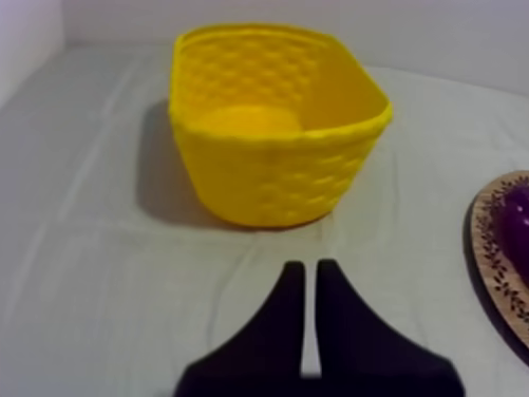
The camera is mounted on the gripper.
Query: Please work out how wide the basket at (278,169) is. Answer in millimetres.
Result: 177
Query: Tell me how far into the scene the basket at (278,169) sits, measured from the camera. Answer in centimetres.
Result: 31.5
